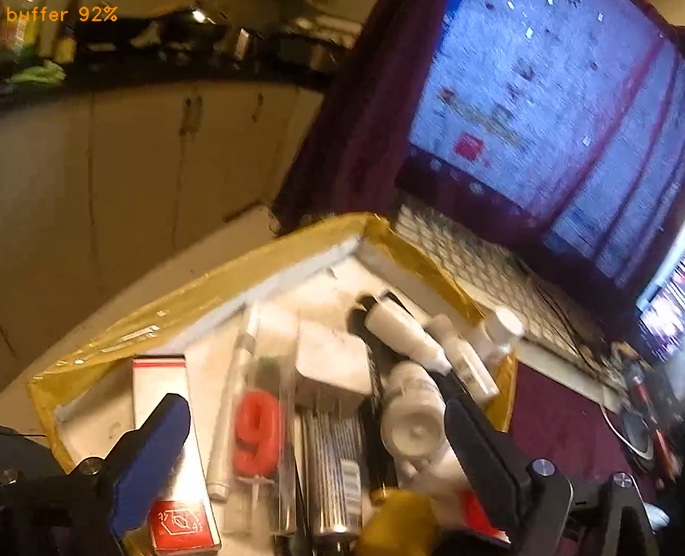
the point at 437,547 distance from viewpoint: 0.096 metres
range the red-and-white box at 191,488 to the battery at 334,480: 0.067 metres
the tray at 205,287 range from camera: 0.162 metres
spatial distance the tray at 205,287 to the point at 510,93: 0.374 metres
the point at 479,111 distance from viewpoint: 0.331 metres
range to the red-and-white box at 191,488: 0.098 metres
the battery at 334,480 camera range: 0.133 metres
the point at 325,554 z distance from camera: 0.107 metres
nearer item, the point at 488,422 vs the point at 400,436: the point at 488,422
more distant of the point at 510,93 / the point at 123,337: the point at 510,93
